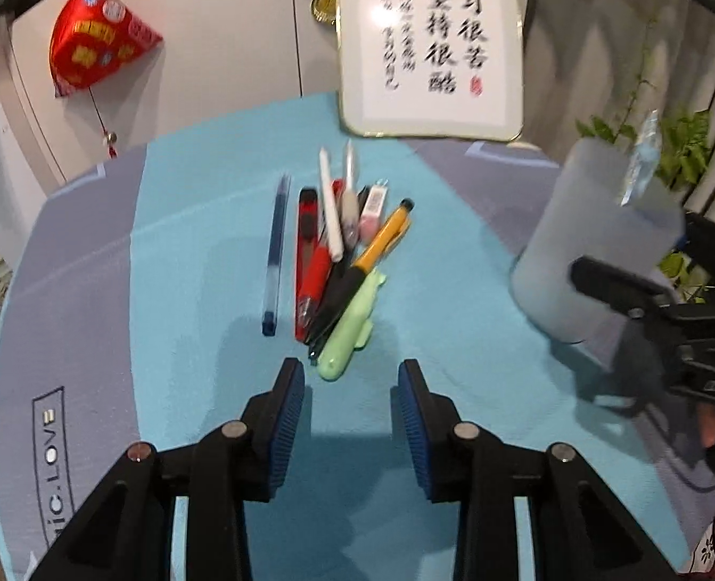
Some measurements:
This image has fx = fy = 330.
The spot at pixel (539, 271) appears at a camera distance of fifteen centimetres.
The 3D distance between the spot at pixel (562, 58) and the teal tablecloth located at (185, 258) comes to ninety centimetres.
Of the green pen located at (350, 327) and the teal tablecloth located at (185, 258), the shallower in depth is the green pen.
The spot at pixel (292, 513) lies at roughly twelve centimetres from the camera.
